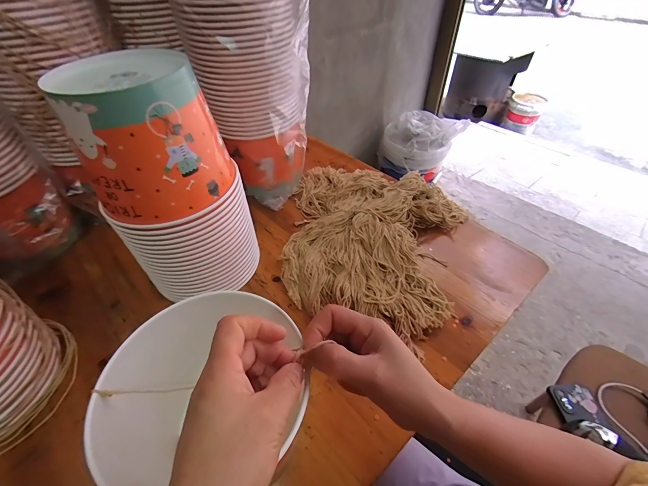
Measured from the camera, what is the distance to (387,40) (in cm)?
126.9

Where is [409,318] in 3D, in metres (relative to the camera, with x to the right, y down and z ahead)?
(0.108, 0.096, 0.389)

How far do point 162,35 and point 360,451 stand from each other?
62.6 cm

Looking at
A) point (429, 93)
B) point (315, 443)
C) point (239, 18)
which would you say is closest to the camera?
point (315, 443)

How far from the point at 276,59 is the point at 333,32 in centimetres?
93.7

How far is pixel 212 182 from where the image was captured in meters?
0.35

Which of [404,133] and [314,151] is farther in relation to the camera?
[404,133]

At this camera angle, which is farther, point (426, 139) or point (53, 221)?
point (426, 139)

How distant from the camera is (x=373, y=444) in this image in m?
0.32

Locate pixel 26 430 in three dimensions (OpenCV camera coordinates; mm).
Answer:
(-332, 209, 342)

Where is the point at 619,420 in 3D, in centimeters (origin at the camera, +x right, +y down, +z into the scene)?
(55.3, 33.2, 57.3)

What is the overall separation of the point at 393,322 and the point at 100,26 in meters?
0.56

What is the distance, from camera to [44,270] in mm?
496

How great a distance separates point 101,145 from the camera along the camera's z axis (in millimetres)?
279

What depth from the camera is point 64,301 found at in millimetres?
459

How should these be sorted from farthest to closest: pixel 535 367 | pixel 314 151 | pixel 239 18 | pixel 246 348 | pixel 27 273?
1. pixel 535 367
2. pixel 314 151
3. pixel 27 273
4. pixel 239 18
5. pixel 246 348

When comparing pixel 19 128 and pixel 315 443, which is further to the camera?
pixel 19 128

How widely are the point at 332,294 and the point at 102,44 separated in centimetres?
47.0

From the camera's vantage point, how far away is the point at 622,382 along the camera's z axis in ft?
2.03

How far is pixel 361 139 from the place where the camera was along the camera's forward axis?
1486 mm

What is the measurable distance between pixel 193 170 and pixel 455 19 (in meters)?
1.53

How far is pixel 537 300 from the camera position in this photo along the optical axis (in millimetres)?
1220

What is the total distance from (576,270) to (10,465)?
1.67m
